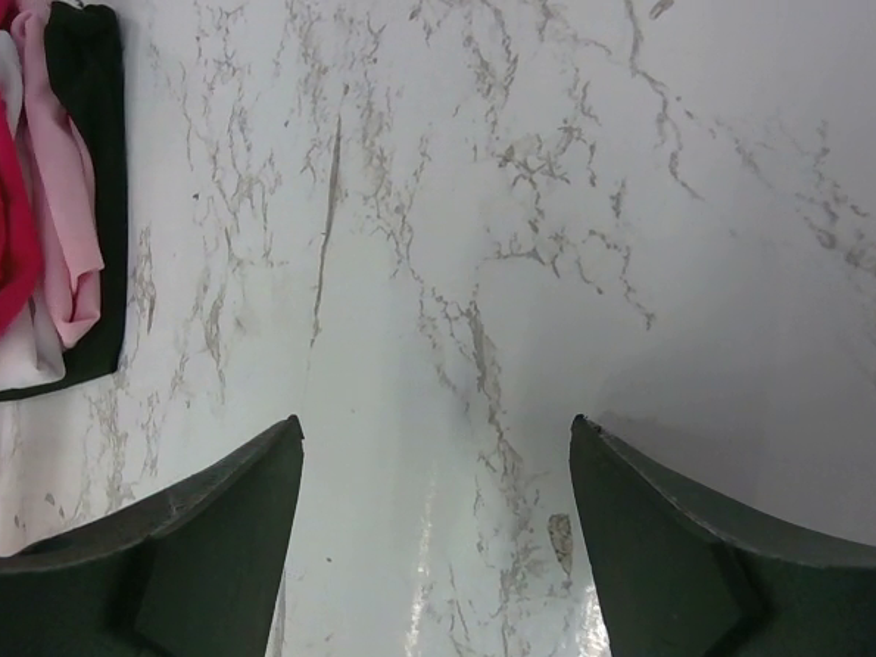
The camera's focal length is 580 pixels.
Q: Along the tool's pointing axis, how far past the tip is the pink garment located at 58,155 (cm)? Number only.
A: 21
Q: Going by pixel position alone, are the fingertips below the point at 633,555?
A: no
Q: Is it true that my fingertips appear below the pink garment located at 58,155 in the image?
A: yes
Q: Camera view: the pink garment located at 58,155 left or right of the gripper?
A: left
